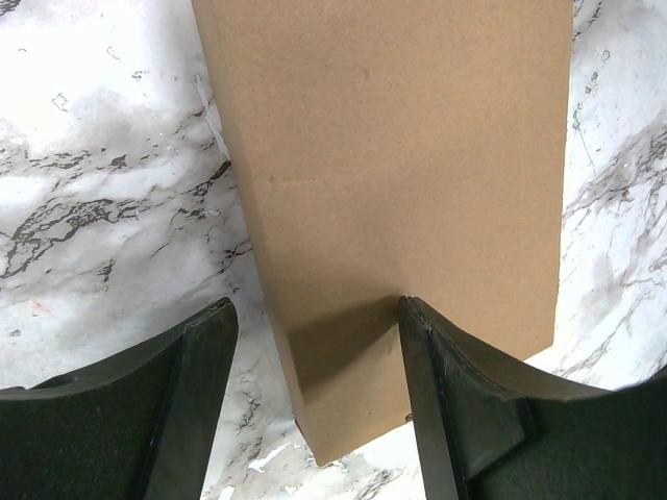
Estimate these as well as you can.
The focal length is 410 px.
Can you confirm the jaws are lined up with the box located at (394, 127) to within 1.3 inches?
Nope.

